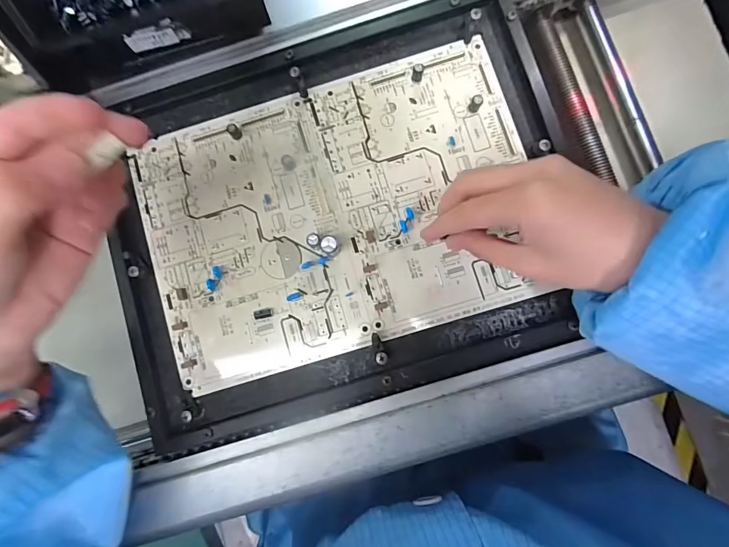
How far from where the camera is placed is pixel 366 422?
0.26 m

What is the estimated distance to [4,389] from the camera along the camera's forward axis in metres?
0.17

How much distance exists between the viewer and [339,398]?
10.57 inches

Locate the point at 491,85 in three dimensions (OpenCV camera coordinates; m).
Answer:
(0.095, -0.141, 0.280)

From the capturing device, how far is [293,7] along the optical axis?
0.28m

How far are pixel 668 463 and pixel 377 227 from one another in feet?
3.90

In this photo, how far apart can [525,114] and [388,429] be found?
0.24 meters

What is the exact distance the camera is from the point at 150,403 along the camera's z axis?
0.857ft

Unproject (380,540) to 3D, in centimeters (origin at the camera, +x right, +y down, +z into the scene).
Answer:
(0.9, 16.1, 23.4)

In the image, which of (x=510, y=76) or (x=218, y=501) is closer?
(x=218, y=501)

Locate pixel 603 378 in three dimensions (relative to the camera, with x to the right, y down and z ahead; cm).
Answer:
(15.5, 6.8, 25.5)

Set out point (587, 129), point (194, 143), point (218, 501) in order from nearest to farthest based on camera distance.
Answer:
point (218, 501), point (194, 143), point (587, 129)

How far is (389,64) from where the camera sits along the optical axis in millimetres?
284

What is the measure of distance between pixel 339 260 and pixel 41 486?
7.72 inches

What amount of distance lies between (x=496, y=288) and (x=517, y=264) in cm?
5.6

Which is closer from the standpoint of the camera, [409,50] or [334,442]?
[334,442]

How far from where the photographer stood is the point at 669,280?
0.17 meters

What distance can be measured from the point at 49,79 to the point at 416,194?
24.6 cm

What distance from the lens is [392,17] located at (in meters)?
0.28

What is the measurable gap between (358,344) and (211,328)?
108mm

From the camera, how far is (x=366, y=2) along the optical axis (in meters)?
0.28

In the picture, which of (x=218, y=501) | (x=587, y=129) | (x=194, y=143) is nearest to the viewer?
(x=218, y=501)

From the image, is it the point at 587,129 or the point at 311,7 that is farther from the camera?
the point at 587,129
